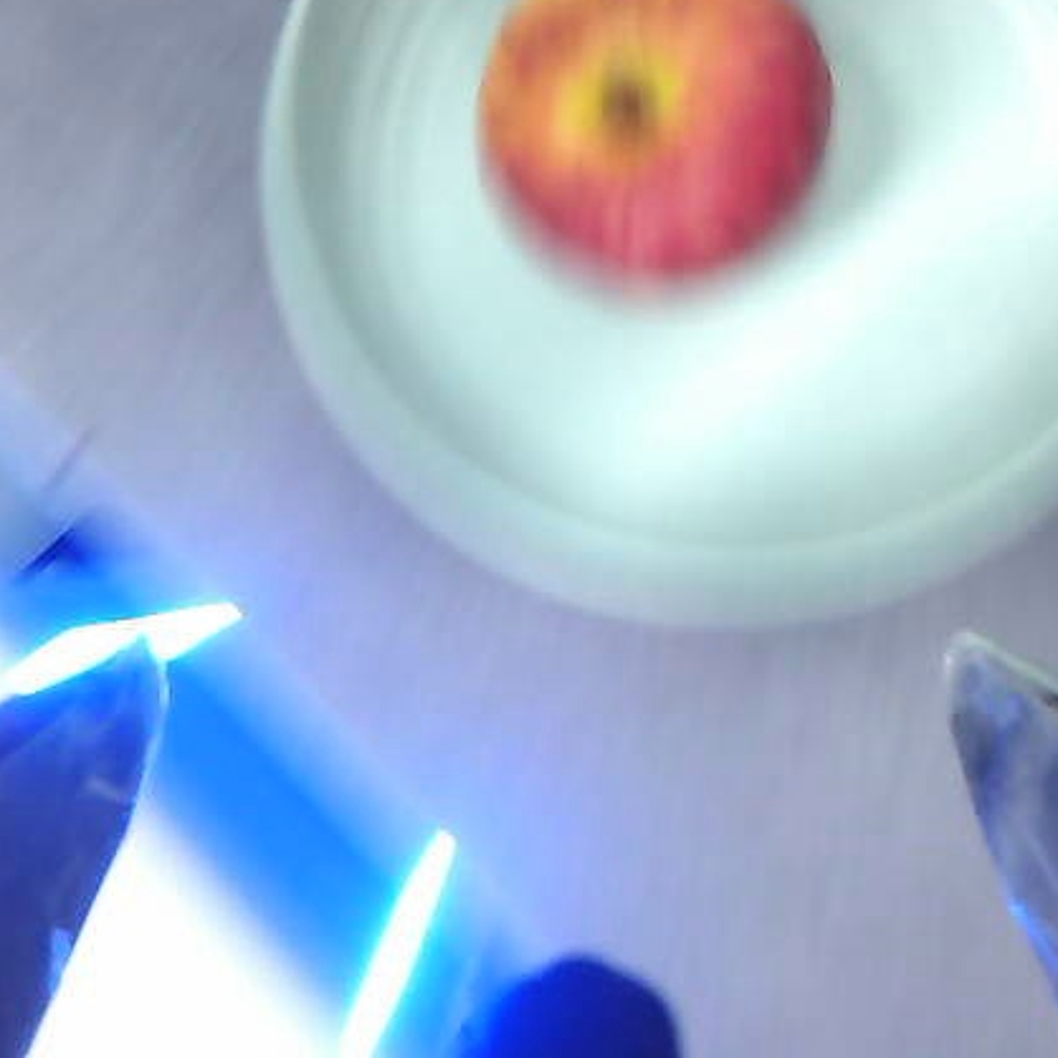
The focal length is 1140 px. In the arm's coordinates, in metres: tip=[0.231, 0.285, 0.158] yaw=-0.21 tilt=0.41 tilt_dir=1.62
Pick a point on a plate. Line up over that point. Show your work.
Plate: pixel (798, 436)
Spot straight below the gripper: (621, 569)
Error right in the image ≈ 0.041 m
Error up in the image ≈ 0.032 m
Image right, in the arm's axes = (cos(yaw), sin(yaw)) = (cos(-0.21), sin(-0.21)) = (0.978, -0.208)
Image up, in the arm's axes = (-sin(yaw), cos(yaw)) = (0.208, 0.978)
Move = error right × image right + error up × image up = 0.041 × (0.978, -0.208) + 0.032 × (0.208, 0.978) = (0.047, 0.023) m
Goal = tip + move = (0.231, 0.285) + (0.047, 0.023) = (0.278, 0.308) m
Distance to move = √(0.047² + 0.023²) = 0.052 m
Lined up before the move (within 0.02 m)? 0.052 ≥ 0.02, so no
